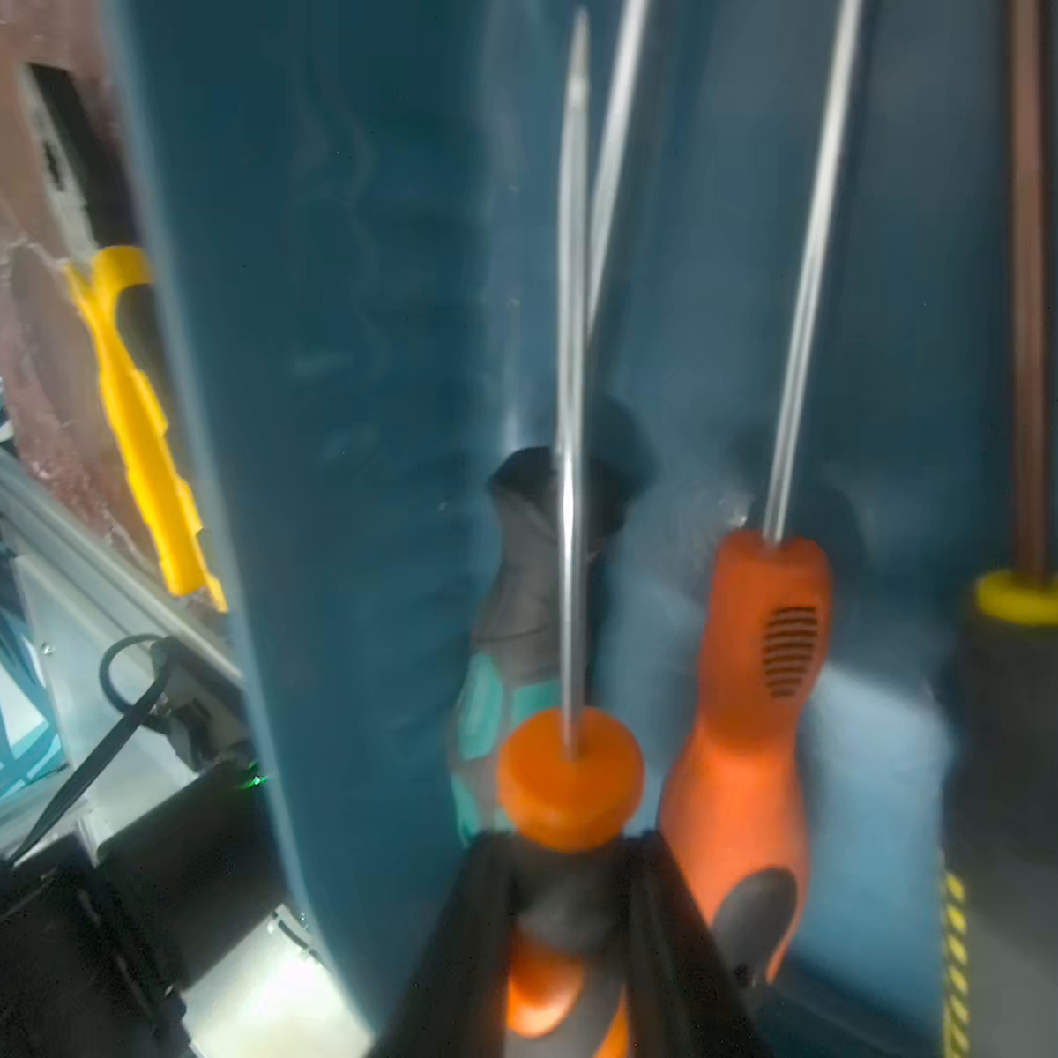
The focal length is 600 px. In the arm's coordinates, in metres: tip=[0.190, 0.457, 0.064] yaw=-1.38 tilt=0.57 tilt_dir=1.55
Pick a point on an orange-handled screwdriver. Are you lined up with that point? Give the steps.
Orange-handled screwdriver: pixel (733, 809)
Going straight down, the gripper lands at: (567, 861)
Gap right in the image ≈ 0.019 m
Gap up in the image ≈ -0.002 m
Image right, in the arm's axes = (cos(yaw), sin(yaw)) = (cos(-1.38), sin(-1.38)) = (0.190, -0.982)
Image up, in the arm's axes = (-sin(yaw), cos(yaw)) = (0.982, 0.190)
Move = gap right × image right + gap up × image up = 0.019 × (0.190, -0.982) + (-0.002) × (0.982, 0.190) = (0.002, -0.019) m
Goal = tip + move = (0.190, 0.457) + (0.002, -0.019) = (0.192, 0.438) m
Distance to move = √(0.002² + (-0.019)²) = 0.019 m
Lined up (within 0.02 m)? 0.019 < 0.02, so yes
